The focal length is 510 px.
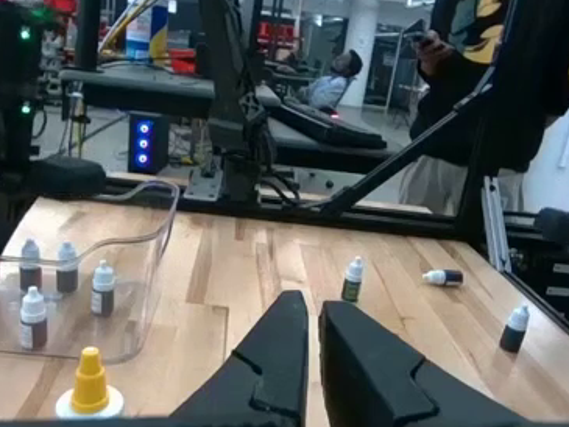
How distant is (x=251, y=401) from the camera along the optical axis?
6.0 centimetres

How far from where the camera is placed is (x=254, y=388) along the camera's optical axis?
0.06 metres

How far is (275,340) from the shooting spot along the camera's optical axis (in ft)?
0.26

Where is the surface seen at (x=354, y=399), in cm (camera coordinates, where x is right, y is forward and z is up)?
(1.0, 7.5, -2.8)

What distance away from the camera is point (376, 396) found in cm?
6.6

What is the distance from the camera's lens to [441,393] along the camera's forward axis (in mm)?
64

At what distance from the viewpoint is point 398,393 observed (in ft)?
0.21

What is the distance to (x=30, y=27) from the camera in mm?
352

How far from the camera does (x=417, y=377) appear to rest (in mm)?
68

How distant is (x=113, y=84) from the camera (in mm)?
816

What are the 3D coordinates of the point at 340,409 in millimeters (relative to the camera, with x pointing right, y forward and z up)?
(9, 82, -32)
